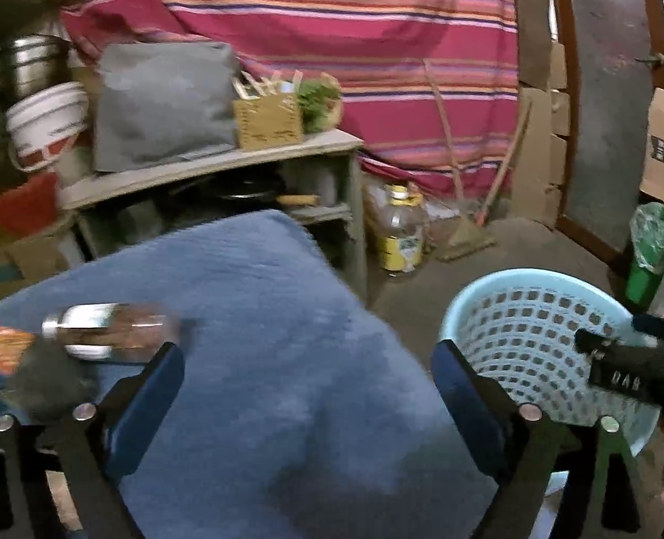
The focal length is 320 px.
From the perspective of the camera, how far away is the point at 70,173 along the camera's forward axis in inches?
28.88

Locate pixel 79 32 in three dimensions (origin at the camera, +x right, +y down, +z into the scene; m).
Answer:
(-0.874, -0.842, 0.642)

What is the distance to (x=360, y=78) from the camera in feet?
3.472

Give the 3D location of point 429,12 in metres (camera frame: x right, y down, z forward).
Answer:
(0.418, -1.017, 0.958)

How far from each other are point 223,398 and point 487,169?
153.8cm

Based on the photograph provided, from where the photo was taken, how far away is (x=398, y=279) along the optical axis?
120.4 centimetres

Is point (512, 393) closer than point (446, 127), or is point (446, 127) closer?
point (512, 393)

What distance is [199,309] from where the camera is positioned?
0.322 meters

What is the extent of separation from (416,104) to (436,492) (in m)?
1.327

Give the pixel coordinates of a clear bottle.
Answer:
(112, 330)

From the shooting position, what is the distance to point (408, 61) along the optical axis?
1.081 meters

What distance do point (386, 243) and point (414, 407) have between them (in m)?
0.947

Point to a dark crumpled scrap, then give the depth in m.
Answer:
[43, 385], 0.180 m

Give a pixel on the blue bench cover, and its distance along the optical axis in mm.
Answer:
(280, 396), 231 mm

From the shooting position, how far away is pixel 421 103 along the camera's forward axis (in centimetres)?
117.4

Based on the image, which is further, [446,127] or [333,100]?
[446,127]

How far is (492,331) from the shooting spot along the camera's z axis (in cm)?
36.4

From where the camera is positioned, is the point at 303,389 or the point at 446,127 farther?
the point at 446,127

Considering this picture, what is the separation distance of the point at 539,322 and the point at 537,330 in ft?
0.047

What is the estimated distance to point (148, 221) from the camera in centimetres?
81.0
